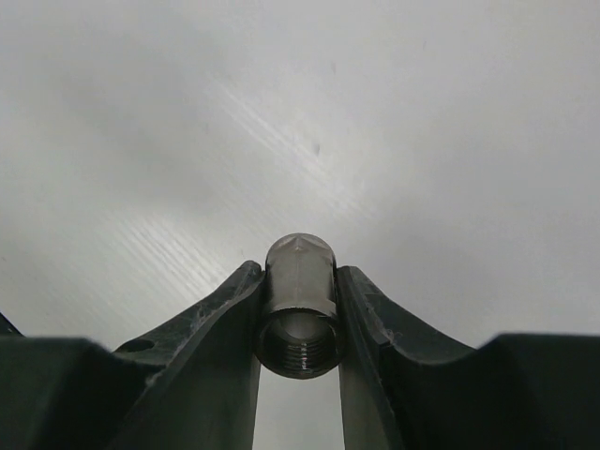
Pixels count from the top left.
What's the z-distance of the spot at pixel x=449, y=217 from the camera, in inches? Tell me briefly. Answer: 11.3 inches from the camera.
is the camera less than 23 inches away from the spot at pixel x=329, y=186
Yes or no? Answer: yes
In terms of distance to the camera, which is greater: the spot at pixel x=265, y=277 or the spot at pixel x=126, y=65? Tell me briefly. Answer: The spot at pixel x=126, y=65, I'd say.
